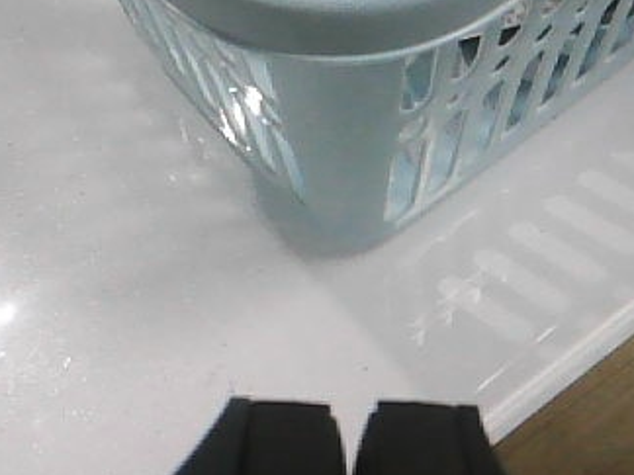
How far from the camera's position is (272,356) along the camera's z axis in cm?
36.5

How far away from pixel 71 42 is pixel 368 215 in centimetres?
17.7

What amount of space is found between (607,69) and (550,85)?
0.034 metres

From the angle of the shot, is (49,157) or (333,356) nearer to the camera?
(333,356)

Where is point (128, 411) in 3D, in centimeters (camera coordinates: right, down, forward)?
(-7.0, 6.5, 35.9)

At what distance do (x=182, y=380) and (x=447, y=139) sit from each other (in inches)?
5.39

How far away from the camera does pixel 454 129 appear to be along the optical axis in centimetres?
37.0

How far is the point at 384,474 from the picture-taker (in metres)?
0.096

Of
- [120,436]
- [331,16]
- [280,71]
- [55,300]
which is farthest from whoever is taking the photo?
[55,300]

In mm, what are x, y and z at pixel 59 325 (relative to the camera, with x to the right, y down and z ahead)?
(-100, 34, 377)

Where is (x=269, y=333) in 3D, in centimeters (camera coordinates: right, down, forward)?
(-1.8, 3.7, 37.0)

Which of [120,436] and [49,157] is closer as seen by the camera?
[120,436]

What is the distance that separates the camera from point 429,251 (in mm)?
381

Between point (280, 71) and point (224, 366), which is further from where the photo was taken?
point (224, 366)

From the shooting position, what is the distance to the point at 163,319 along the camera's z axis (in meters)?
0.375

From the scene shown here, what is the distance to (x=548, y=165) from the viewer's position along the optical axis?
39.4 cm

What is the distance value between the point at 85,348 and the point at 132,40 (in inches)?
5.90

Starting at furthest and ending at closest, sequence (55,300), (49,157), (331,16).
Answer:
1. (49,157)
2. (55,300)
3. (331,16)

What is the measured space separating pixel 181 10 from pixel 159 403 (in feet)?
0.583

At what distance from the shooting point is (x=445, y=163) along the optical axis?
377 millimetres

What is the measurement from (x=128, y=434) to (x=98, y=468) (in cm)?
1.5

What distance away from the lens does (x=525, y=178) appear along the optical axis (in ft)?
1.287

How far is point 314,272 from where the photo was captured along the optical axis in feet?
1.247
